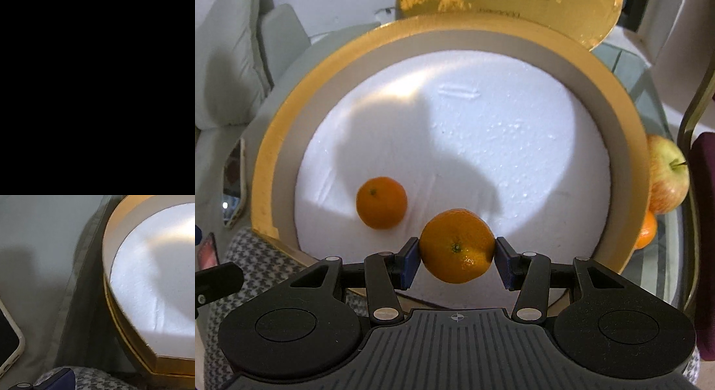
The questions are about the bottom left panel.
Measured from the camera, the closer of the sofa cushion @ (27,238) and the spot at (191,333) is the spot at (191,333).
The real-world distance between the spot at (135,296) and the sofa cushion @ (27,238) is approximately 20.6 cm.
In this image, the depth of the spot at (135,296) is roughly 29.6 cm.
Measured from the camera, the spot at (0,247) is 38.9 cm away.
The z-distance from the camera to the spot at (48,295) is 32.8 cm.
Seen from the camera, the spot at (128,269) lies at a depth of 32.1 cm.
